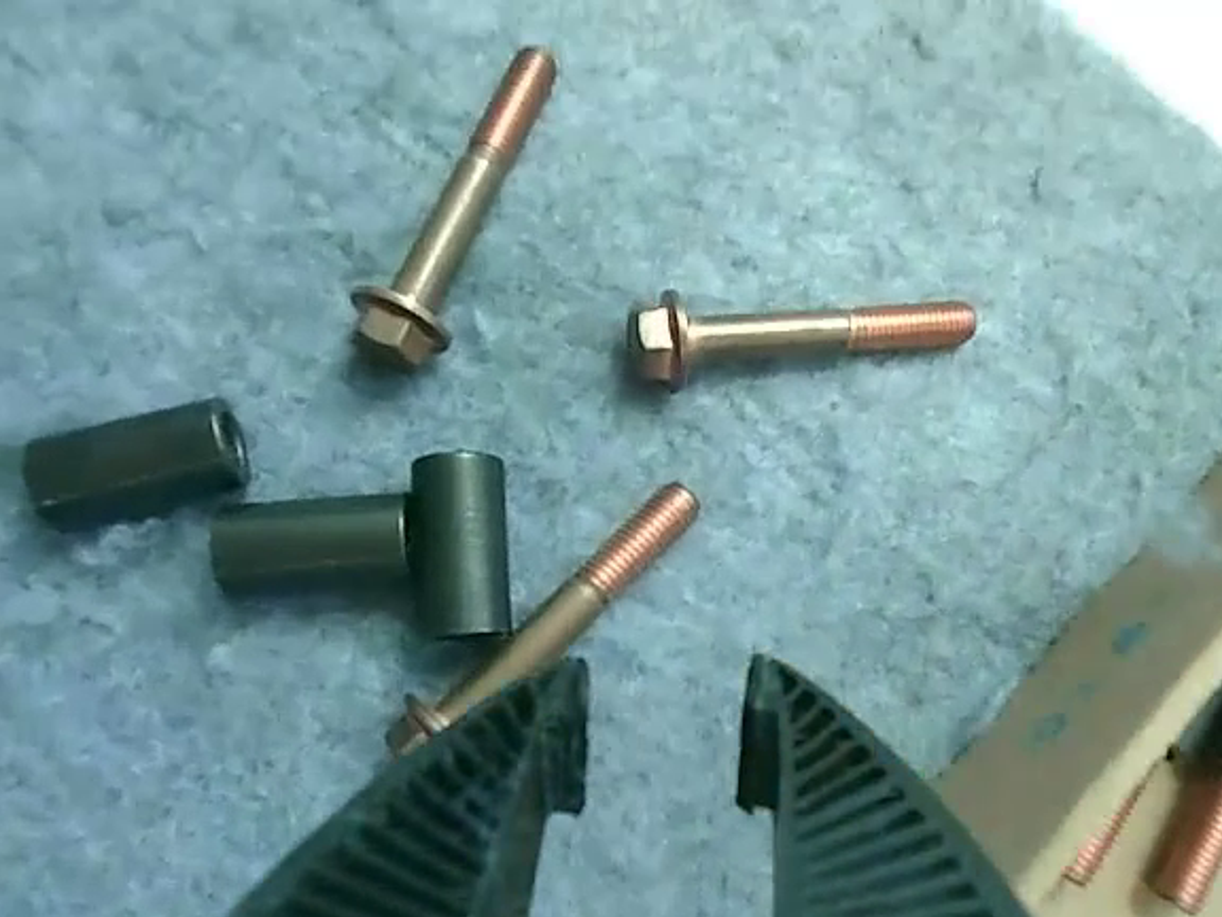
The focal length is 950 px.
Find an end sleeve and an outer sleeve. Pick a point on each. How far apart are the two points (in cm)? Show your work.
End sleeve: pixel (463, 542), depth ~ 17.8 cm
Outer sleeve: pixel (134, 465), depth ~ 17.4 cm
Offset in the image plane ~ 6.0 cm
Depth offset = 17.8 - 17.4 = 0.4 cm
Distance = sqrt(offset in the image plane**2 + depth offset**2) = sqrt(6.0**2 + 0.4**2) = 6.0 cm
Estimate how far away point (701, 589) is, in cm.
19.9
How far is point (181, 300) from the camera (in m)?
0.194
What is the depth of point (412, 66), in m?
0.208
